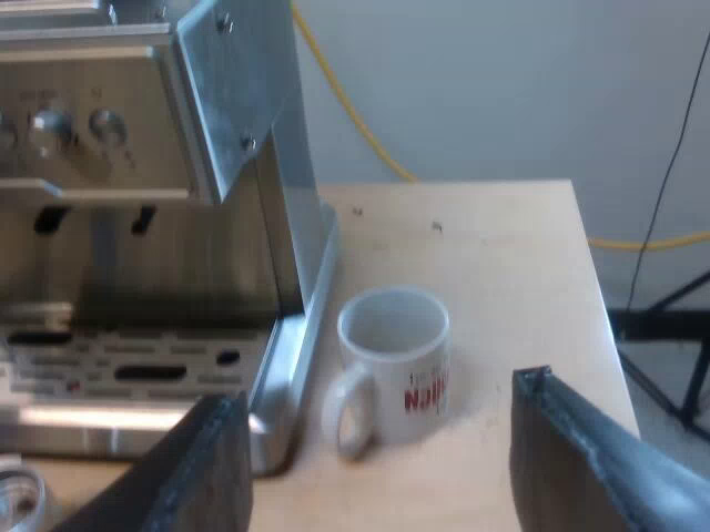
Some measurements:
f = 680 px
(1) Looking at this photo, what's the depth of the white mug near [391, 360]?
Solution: roughly 46.3 cm
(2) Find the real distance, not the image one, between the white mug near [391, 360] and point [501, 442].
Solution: roughly 11.9 cm
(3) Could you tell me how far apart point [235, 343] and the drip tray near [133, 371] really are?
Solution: roughly 7.9 cm
